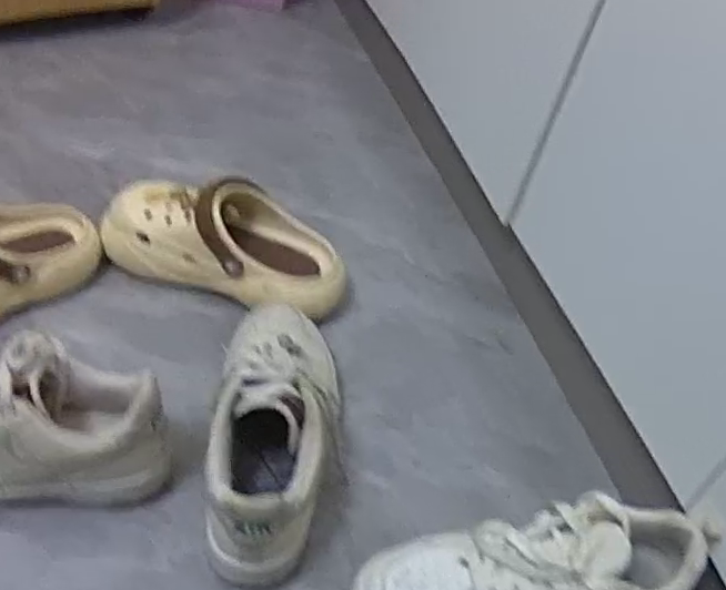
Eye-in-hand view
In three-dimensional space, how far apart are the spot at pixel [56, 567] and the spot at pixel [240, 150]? About 558 mm, straight-line.
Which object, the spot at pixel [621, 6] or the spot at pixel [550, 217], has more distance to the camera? The farther one is the spot at pixel [550, 217].
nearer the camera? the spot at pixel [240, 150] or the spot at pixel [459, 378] The spot at pixel [459, 378] is the nearer one.
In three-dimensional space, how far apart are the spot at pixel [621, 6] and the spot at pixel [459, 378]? roughly 364 mm
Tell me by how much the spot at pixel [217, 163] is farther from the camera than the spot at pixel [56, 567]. 389 mm behind.
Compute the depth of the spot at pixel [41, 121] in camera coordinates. The camera is 964 mm from the spot at pixel [41, 121].
